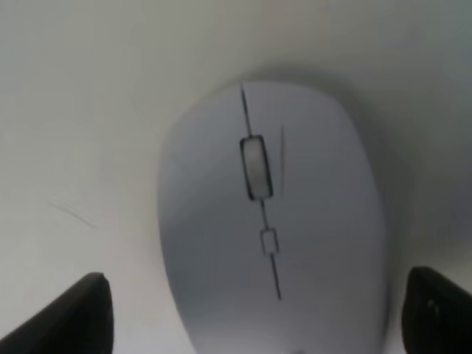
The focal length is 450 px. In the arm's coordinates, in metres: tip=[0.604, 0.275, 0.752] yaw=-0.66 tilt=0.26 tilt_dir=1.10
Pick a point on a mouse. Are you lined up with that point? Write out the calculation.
Mouse: at (270, 221)
Spot straight below the gripper: (252, 288)
Gap right in the picture ≈ 0.005 m
Gap up in the picture ≈ 0.020 m
Picture right, in the arm's axes = (cos(yaw), sin(yaw)) = (cos(-0.66), sin(-0.66)) = (0.790, -0.613)
Picture up, in the arm's axes = (-sin(yaw), cos(yaw)) = (0.613, 0.790)
Move = gap right · picture right + gap up · picture up = 0.005 · (0.790, -0.613) + 0.020 · (0.613, 0.790) = (0.016, 0.013) m
Goal = tip + move = (0.604, 0.275) + (0.016, 0.013) = (0.620, 0.288) m
Distance to move = √(0.016² + 0.013²) = 0.021 m
Lined up (within 0.02 m)? 0.021 ≥ 0.02, so no
